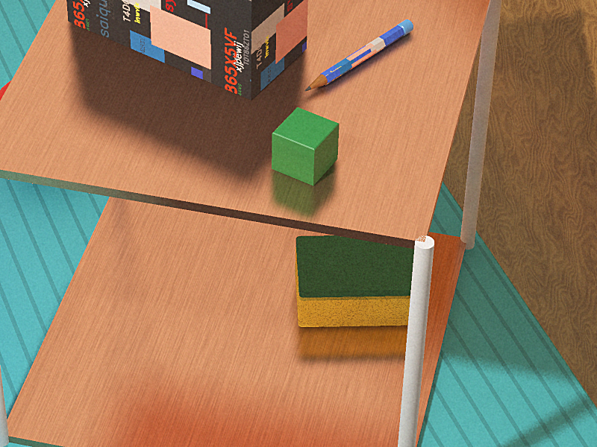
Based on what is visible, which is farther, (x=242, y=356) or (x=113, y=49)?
(x=242, y=356)

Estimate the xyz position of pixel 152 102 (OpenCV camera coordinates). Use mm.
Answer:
(-87, -72, 1145)

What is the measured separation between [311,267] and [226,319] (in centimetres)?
7.1

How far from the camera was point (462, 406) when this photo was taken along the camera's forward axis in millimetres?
1296

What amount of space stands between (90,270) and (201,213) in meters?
0.10

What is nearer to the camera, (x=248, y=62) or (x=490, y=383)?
(x=248, y=62)

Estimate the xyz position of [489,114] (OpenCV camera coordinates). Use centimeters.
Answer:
(15.9, -9.1, 159.1)

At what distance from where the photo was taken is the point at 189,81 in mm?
1161

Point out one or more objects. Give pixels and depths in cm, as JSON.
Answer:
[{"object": "pencil", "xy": [362, 54], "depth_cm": 117.2}, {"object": "sponge", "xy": [351, 282], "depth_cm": 132.1}]

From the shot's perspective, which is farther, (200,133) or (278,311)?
(278,311)

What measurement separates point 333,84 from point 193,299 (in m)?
0.26

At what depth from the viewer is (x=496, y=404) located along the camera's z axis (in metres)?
1.30

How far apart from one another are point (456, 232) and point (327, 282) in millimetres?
145

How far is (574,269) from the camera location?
1.51 metres

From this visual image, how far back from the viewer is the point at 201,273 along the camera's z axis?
1.38m

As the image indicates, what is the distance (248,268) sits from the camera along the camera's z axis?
1.38m

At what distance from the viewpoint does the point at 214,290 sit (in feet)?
4.47

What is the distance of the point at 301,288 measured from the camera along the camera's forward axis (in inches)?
51.80
